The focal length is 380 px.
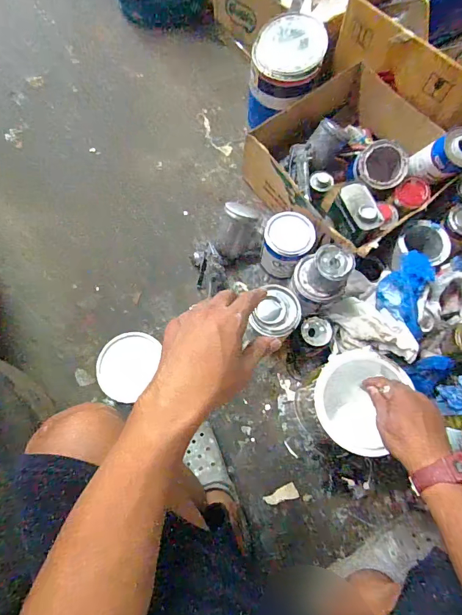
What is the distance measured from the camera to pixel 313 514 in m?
0.771

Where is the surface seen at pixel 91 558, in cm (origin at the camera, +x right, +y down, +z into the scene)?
(-10.5, 18.7, 28.9)

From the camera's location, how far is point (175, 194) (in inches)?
38.75

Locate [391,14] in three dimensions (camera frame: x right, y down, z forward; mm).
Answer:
(349, -640, 828)

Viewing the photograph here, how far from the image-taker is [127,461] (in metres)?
0.312

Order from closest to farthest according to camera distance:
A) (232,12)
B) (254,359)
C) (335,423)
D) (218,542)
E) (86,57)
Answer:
(254,359) < (218,542) < (335,423) < (232,12) < (86,57)

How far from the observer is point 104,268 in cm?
90.9

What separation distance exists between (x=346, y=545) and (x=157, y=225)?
79.4 cm

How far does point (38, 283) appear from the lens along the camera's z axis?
897 mm

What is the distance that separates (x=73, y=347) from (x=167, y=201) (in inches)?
16.92

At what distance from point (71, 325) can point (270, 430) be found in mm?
497

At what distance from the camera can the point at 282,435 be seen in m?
0.818

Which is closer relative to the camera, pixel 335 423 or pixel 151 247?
pixel 335 423

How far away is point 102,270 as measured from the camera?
907 mm

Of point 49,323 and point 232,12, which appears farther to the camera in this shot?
point 232,12

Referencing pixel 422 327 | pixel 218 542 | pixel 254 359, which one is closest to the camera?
pixel 254 359

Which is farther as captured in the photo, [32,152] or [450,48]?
[32,152]

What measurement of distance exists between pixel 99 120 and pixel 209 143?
325mm

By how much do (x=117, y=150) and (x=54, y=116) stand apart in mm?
211

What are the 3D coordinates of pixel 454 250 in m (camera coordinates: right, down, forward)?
(0.467, -0.122, 0.822)

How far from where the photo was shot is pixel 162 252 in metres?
0.918

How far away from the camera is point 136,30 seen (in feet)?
3.741

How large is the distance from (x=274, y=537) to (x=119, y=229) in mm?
749
